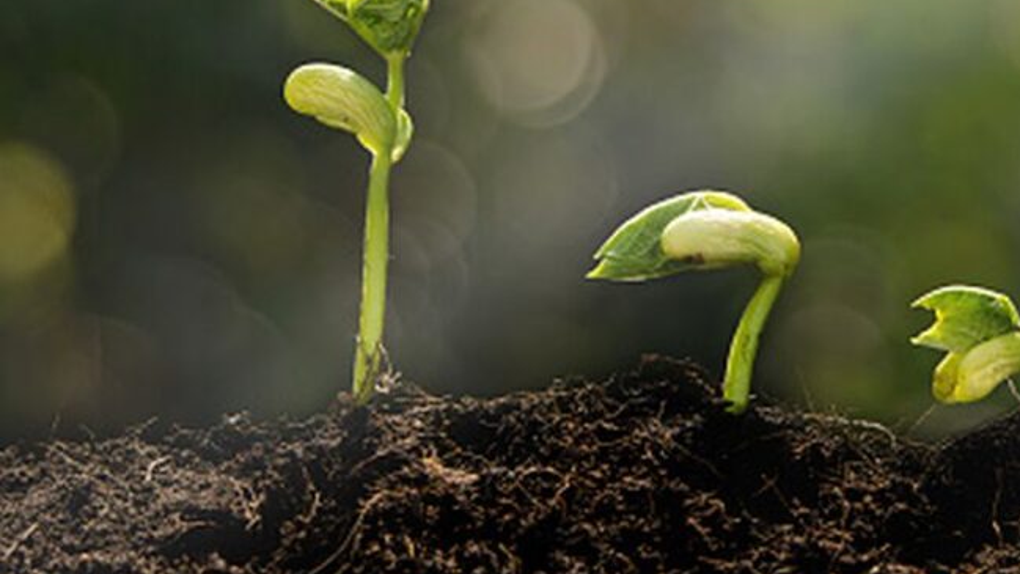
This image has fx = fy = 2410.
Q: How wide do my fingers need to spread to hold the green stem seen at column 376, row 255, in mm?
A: 4 millimetres
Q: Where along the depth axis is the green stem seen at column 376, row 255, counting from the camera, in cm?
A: 47.1 centimetres
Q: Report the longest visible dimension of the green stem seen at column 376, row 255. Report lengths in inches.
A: 2.7 inches
